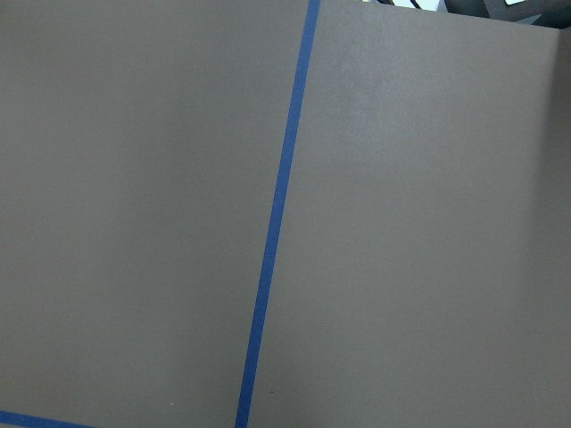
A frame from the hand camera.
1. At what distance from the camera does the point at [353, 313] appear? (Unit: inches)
About 13.6 inches
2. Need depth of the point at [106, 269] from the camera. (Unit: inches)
About 13.8 inches
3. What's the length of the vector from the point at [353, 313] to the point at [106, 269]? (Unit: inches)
About 8.4 inches
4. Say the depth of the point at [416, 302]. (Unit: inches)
About 13.6 inches
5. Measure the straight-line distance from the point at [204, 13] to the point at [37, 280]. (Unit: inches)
About 10.8 inches
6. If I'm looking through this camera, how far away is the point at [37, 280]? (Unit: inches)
About 13.8 inches
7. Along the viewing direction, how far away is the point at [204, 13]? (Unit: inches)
About 14.4 inches
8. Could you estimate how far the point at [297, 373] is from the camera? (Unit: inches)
About 13.4 inches
